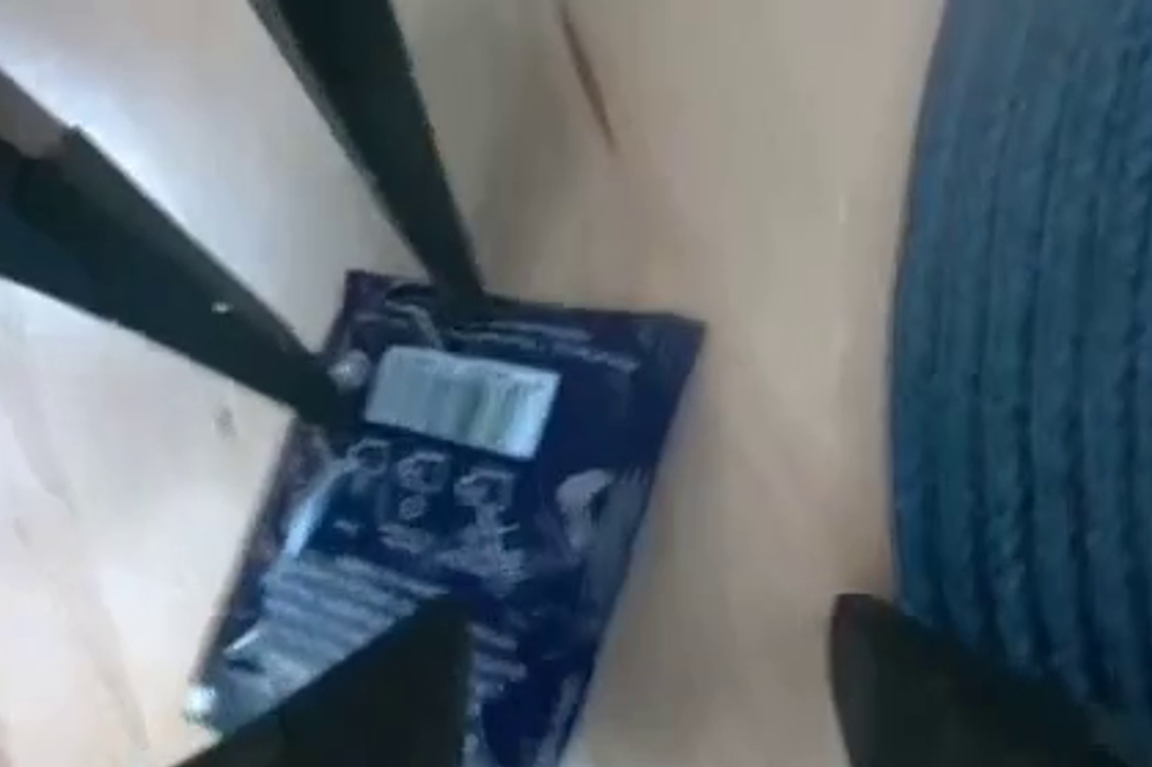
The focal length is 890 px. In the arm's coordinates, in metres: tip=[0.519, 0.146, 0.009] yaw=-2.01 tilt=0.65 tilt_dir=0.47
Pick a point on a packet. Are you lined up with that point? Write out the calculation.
Packet: at (471, 498)
Going straight down, the gripper lands at: (700, 637)
Offset right in the image ≈ -0.034 m
Offset up in the image ≈ 0.018 m
Image right, in the arm's axes = (cos(yaw), sin(yaw)) = (cos(-2.01), sin(-2.01)) = (-0.425, -0.905)
Image up, in the arm's axes = (-sin(yaw), cos(yaw)) = (0.905, -0.425)
Move = offset right × image right + offset up × image up = -0.034 × (-0.425, -0.905) + 0.018 × (0.905, -0.425) = (0.031, 0.023) m
New position = tip + move = (0.519, 0.146) + (0.031, 0.023) = (0.550, 0.169) m
Distance to move = √(0.031² + 0.023²) = 0.039 m
Lined up (within 0.02 m)? 0.039 ≥ 0.02, so no
